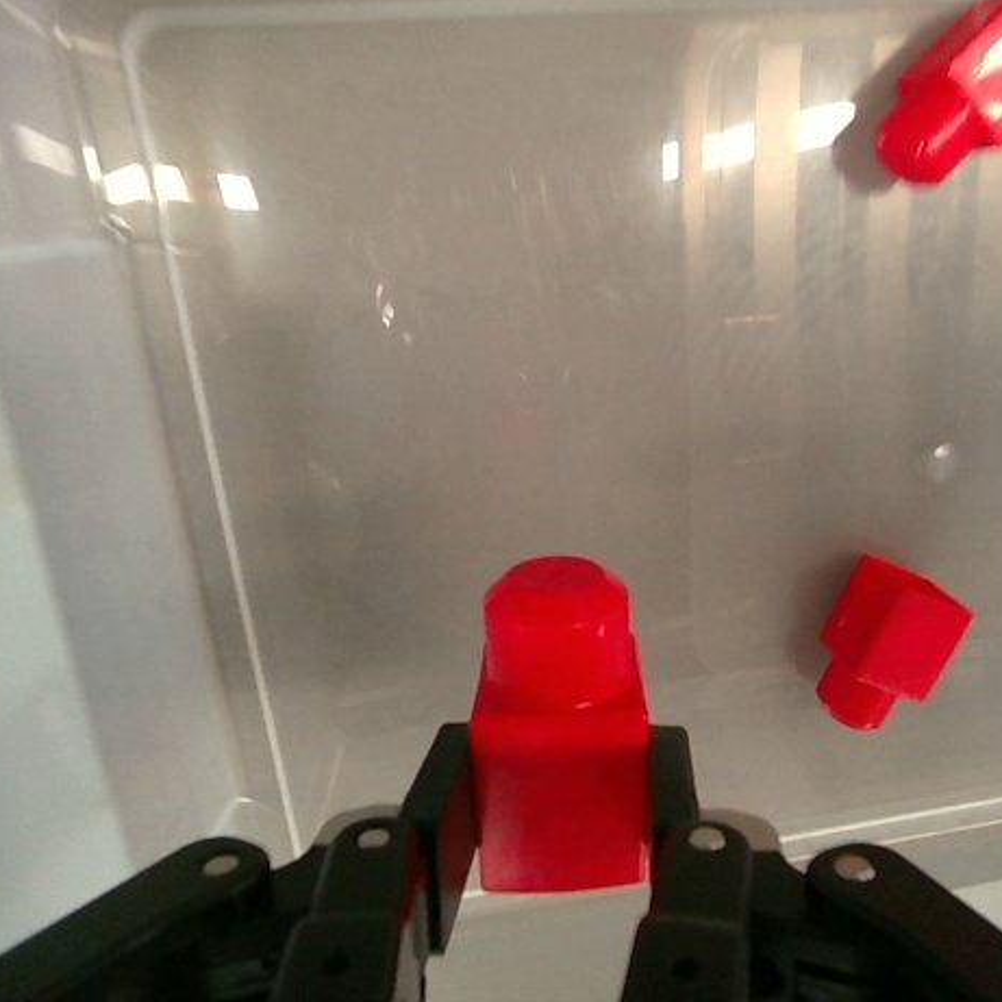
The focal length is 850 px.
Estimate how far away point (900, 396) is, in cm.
29.1
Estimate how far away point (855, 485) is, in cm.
29.8
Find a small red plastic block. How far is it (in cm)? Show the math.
Pixel: (559, 718)
Edges: (559, 557), (559, 890)
Apparent size = 890 - 557 = 333 px
Actual size ~ 6.0 cm
Distance = focal length * actual size / apparent size = 850 * 6.0 / 333 = 15.3 cm
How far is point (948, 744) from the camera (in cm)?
33.8
